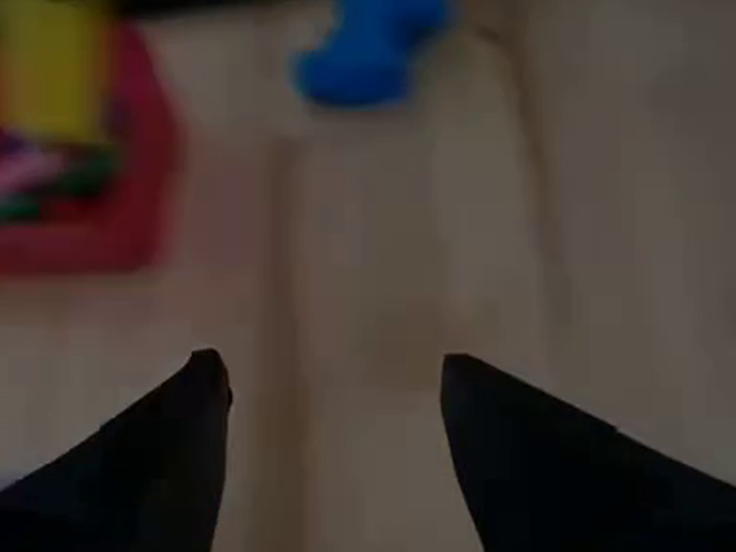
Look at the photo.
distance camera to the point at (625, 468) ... 7 centimetres.
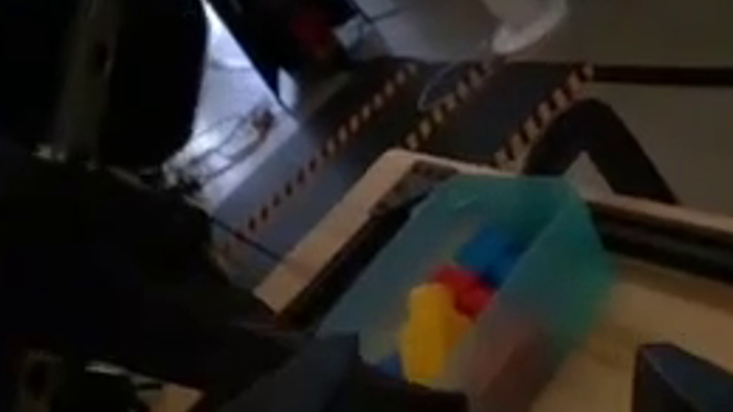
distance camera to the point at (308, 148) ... 349 centimetres.
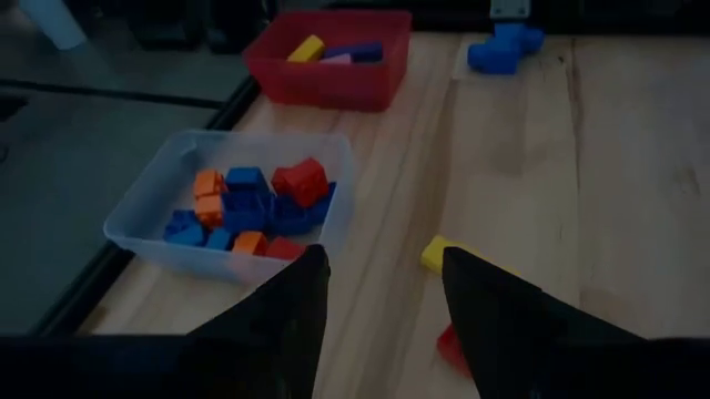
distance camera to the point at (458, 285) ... 9 centimetres.
